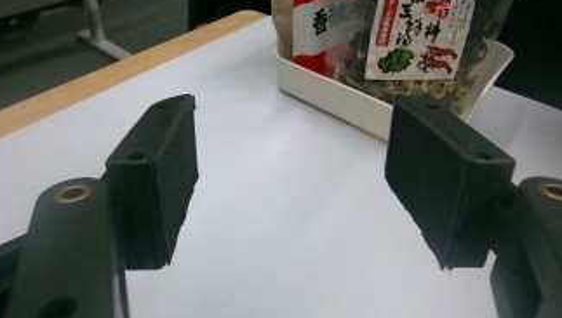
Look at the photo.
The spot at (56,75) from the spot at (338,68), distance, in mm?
Roughly 1570 mm in a straight line.
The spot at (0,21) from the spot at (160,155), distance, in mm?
Roughly 2228 mm in a straight line.
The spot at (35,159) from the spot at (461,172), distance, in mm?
Roughly 378 mm in a straight line.
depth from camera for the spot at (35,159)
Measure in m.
It's roughly 0.346 m from the lens.
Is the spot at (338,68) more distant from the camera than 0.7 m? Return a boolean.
False
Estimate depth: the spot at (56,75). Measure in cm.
About 156.8 cm from the camera.
